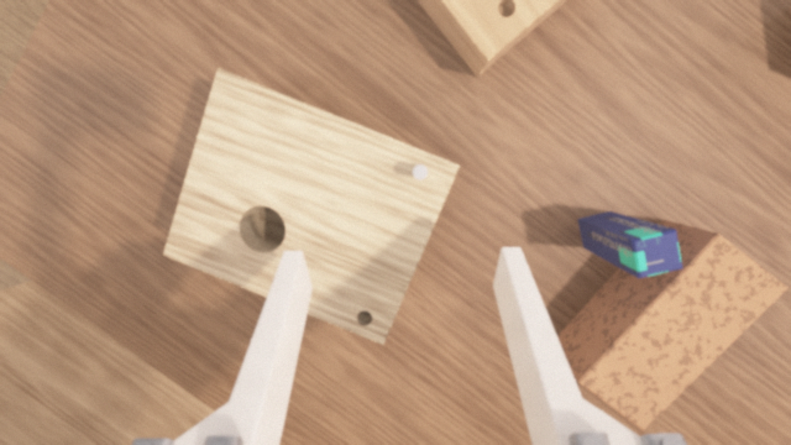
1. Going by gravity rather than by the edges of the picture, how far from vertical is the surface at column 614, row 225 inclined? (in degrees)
0
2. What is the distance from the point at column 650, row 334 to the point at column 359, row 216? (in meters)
0.146
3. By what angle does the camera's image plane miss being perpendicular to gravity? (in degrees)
10
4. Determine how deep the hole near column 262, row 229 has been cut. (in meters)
0.030
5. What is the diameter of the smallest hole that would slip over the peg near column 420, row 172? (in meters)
0.005
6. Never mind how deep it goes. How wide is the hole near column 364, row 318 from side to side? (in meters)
0.007
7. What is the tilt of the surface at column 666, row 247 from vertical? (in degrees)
90
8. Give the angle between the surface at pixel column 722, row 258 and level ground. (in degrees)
0
